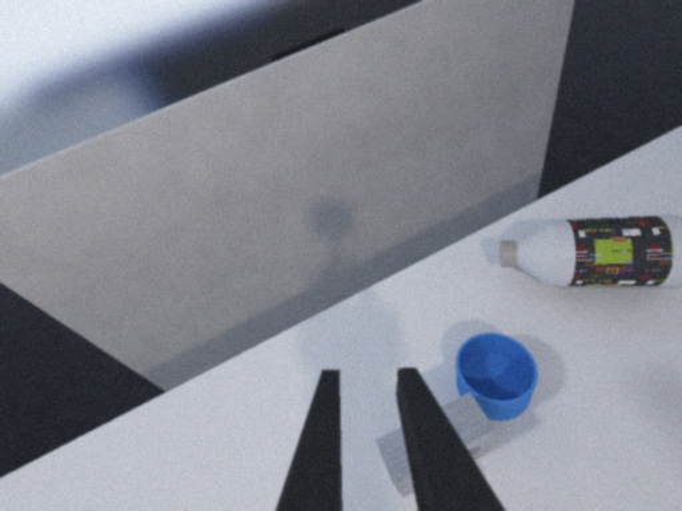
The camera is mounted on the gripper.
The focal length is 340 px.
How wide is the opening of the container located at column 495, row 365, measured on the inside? Around 0.058 meters
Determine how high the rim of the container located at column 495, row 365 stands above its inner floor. Around 0.034 meters
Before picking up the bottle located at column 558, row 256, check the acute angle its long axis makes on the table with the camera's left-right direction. Around 12°
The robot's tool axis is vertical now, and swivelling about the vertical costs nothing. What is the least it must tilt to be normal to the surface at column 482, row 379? Around 0°
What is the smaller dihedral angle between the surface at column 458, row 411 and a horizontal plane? Around 0°
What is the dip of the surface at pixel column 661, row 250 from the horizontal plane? Around 43°
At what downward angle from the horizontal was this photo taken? Around 44°
